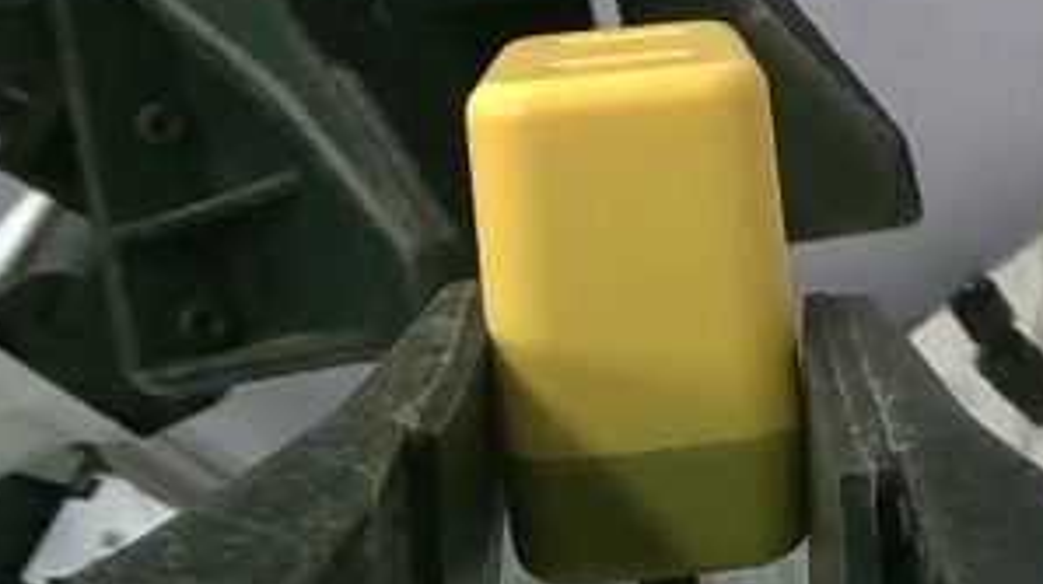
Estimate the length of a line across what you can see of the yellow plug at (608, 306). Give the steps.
True size ≈ 2.5 cm
Endpoints: (488, 321), (790, 286)
Apparent size = √((790 − 488)² + (321 − 286)²) = 304 px
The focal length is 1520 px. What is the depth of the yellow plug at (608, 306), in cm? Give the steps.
Distance = focal length × true size ÷ apparent size = 1520 × 2.5 ÷ 304 = 12.5 cm
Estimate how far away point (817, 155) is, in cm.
20.7
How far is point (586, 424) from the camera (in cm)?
12.4
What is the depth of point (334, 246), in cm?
18.6
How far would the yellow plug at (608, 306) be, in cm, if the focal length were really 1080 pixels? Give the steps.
Distance = focal length × true size ÷ apparent size = 1080 × 2.5 ÷ 304 = 8.9 cm
